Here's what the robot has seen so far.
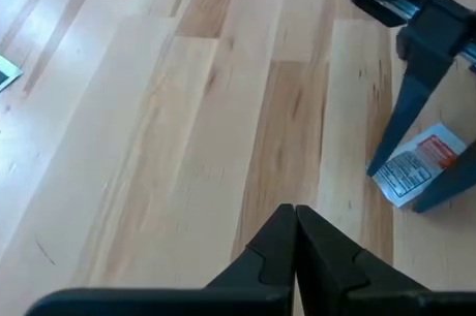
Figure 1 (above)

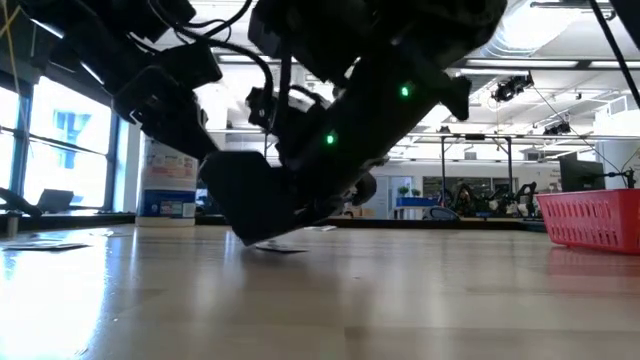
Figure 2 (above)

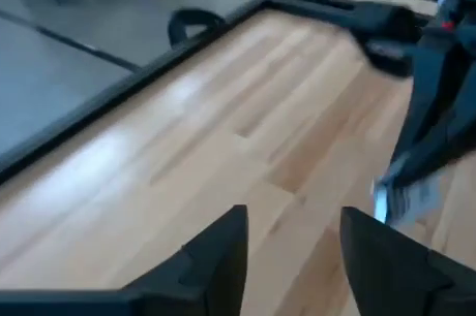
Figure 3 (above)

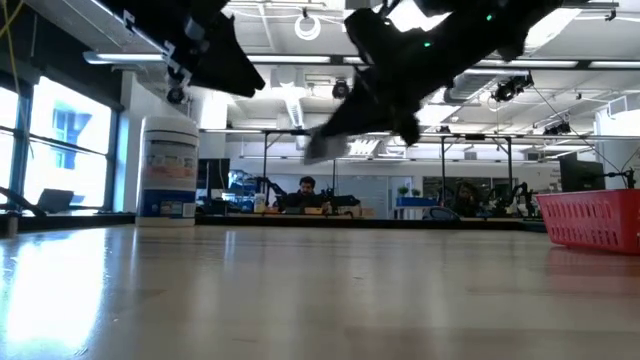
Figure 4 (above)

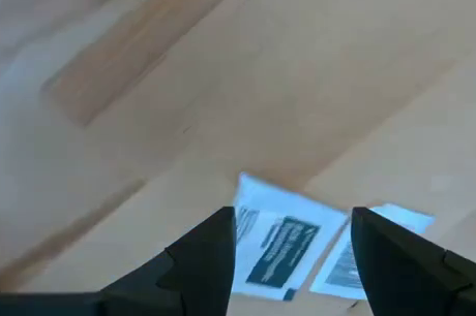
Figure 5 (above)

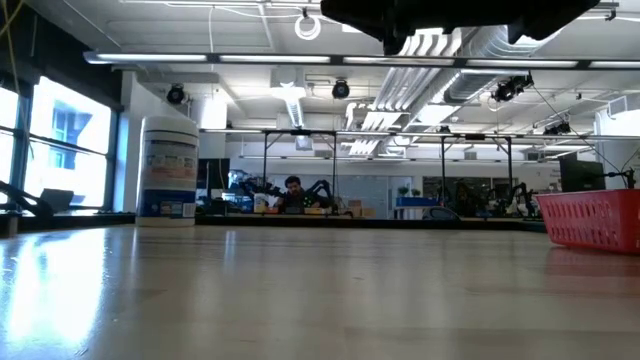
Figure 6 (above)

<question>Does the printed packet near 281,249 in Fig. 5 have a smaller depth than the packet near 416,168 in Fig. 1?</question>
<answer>Yes</answer>
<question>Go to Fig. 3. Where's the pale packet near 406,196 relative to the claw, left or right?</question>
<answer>right</answer>
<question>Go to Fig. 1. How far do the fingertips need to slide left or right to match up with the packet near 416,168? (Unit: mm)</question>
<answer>80 right</answer>
